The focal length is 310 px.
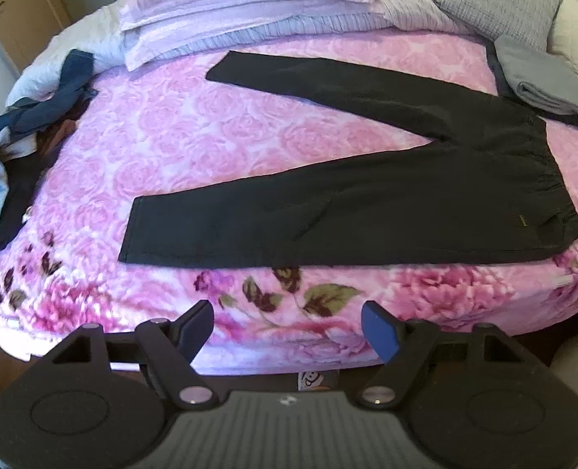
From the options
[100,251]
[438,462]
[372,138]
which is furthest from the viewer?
[372,138]

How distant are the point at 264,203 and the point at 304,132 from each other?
0.695 ft

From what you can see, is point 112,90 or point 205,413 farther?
point 112,90

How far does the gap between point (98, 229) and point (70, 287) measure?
13.2 cm

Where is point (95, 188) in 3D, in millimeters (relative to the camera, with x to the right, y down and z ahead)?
(-438, -105, 618)

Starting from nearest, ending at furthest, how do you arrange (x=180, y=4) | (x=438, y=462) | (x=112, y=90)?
(x=438, y=462)
(x=180, y=4)
(x=112, y=90)

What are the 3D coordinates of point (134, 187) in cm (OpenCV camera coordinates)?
(-32.2, -9.8, 60.1)

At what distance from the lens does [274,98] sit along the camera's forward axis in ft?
2.29

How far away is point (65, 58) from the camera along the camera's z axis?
77.1 cm

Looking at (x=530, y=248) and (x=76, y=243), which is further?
(x=76, y=243)

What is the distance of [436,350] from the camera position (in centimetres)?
8.3

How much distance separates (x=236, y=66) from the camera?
770 mm

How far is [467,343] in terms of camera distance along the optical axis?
81 mm

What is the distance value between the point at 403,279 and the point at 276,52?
71.6 centimetres

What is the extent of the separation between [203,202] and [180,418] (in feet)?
1.67

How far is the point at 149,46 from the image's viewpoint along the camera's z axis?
2.557 feet

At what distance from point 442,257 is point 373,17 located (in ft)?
2.54

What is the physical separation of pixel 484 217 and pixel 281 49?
2.326ft

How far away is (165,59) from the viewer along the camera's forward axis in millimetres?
854

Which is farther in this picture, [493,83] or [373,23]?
[373,23]

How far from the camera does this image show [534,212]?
18.11 inches

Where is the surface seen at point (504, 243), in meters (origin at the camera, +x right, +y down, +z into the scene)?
(0.362, 0.014, 0.443)

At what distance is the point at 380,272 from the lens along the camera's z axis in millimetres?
453
